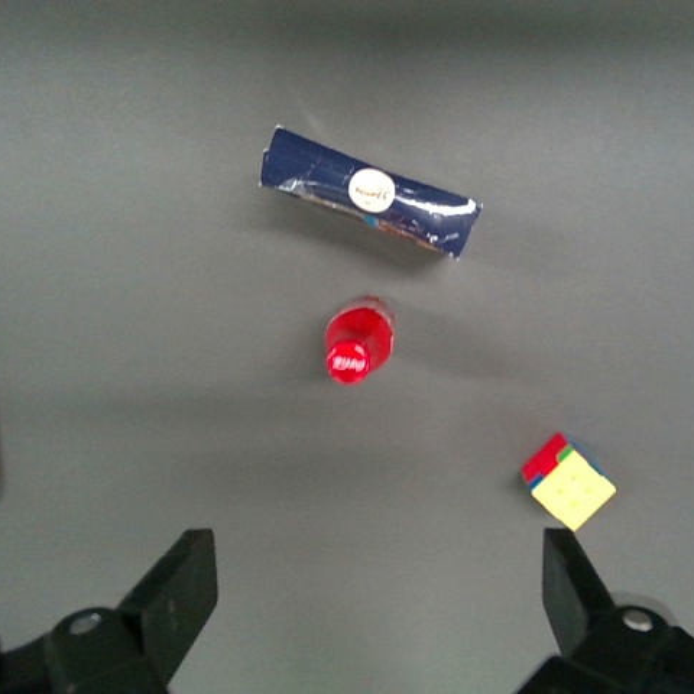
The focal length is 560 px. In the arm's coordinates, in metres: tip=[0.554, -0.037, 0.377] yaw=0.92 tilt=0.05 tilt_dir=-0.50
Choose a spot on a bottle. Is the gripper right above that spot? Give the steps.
Bottle: at (359, 333)
Spot straight below the gripper: (397, 331)
Gap right in the picture: about -0.023 m
Gap up in the picture: about 0.022 m
Picture right, in the arm's axes = (cos(yaw), sin(yaw)) = (cos(0.92), sin(0.92)) = (0.606, 0.796)
Picture up, in the arm's axes = (-sin(yaw), cos(yaw)) = (-0.796, 0.606)
Move = gap right * picture right + gap up * picture up = -0.023 * (0.606, 0.796) + 0.022 * (-0.796, 0.606) = (-0.031, -0.005) m
Target = tip + move = (0.554, -0.037) + (-0.031, -0.005) = (0.523, -0.042) m
Distance to move = sqrt((-0.031)^2 + (-0.005)^2) = 0.031 m
Lined up (within 0.02 m)? 0.031 >= 0.02, so no
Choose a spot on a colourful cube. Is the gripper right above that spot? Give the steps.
Colourful cube: at (570, 487)
Spot straight below the gripper: (397, 331)
Gap right in the picture: about 0.156 m
Gap up in the picture: about -0.139 m
Picture right, in the arm's axes = (cos(yaw), sin(yaw)) = (cos(0.92), sin(0.92)) = (0.606, 0.796)
Picture up, in the arm's axes = (-sin(yaw), cos(yaw)) = (-0.796, 0.606)
Move = gap right * picture right + gap up * picture up = 0.156 * (0.606, 0.796) + (-0.139) * (-0.796, 0.606) = (0.205, 0.040) m
Target = tip + move = (0.554, -0.037) + (0.205, 0.040) = (0.759, 0.003) m
Distance to move = sqrt(0.205^2 + 0.040^2) = 0.209 m
Lined up (within 0.02 m)? 0.209 >= 0.02, so no
